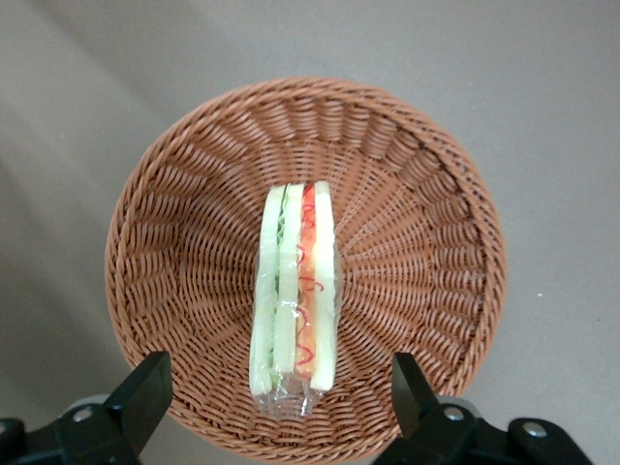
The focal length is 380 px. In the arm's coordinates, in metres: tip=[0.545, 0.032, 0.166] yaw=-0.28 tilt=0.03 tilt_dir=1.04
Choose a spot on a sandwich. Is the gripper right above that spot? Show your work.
Sandwich: pixel (295, 300)
Spot straight below the gripper: (290, 312)
Error right in the picture ≈ 0.003 m
Error up in the picture ≈ 0.005 m
Picture right, in the arm's axes = (cos(yaw), sin(yaw)) = (cos(-0.28), sin(-0.28)) = (0.961, -0.276)
Picture up, in the arm's axes = (-sin(yaw), cos(yaw)) = (0.276, 0.961)
Move = error right × picture right + error up × picture up = 0.003 × (0.961, -0.276) + 0.005 × (0.276, 0.961) = (0.004, 0.004) m
New position = tip + move = (0.545, 0.032) + (0.004, 0.004) = (0.549, 0.036) m
Length of the move = √(0.004² + 0.004²) = 0.006 m
Lined up (within 0.02 m)? 0.006 < 0.02, so yes
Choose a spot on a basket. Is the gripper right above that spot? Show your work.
Basket: pixel (166, 223)
Spot straight below the gripper: (290, 312)
Error right in the picture ≈ -0.102 m
Error up in the picture ≈ 0.046 m
Picture right, in the arm's axes = (cos(yaw), sin(yaw)) = (cos(-0.28), sin(-0.28)) = (0.961, -0.276)
Picture up, in the arm's axes = (-sin(yaw), cos(yaw)) = (0.276, 0.961)
Move = error right × picture right + error up × picture up = -0.102 × (0.961, -0.276) + 0.046 × (0.276, 0.961) = (-0.085, 0.072) m
New position = tip + move = (0.545, 0.032) + (-0.085, 0.072) = (0.460, 0.104) m
Length of the move = √((-0.085)² + 0.072²) = 0.111 m
Lined up (within 0.02 m)? 0.111 ≥ 0.02, so no
